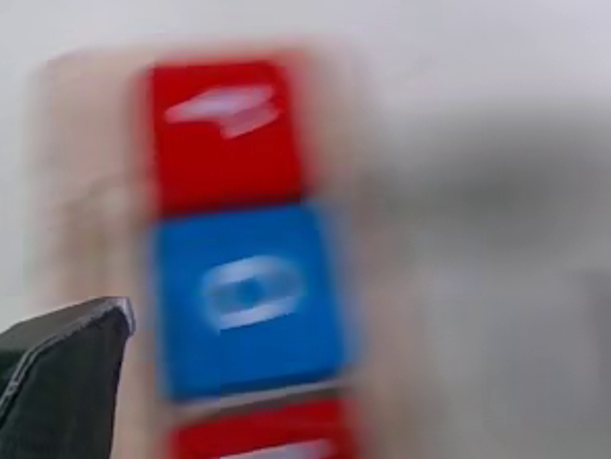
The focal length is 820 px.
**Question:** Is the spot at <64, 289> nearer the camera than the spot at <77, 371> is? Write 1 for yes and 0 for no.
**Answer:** 0

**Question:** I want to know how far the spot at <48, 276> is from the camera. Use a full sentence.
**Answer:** Looking through the camera, the spot at <48, 276> is about 6.2 in away.

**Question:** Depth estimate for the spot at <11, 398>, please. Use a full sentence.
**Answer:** The photo places the spot at <11, 398> at a depth of 2.8 in.

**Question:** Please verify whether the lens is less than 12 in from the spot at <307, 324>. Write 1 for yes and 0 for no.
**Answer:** 1

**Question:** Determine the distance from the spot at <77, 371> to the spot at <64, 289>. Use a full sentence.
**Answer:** Going straight from the spot at <77, 371> to the spot at <64, 289> covers 2.8 in.

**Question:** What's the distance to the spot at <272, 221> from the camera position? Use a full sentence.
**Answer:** Looking through the camera, the spot at <272, 221> is about 5.8 in away.

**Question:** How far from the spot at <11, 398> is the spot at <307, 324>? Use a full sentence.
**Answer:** The distance separating the spot at <307, 324> and the spot at <11, 398> is roughly 2.9 in.

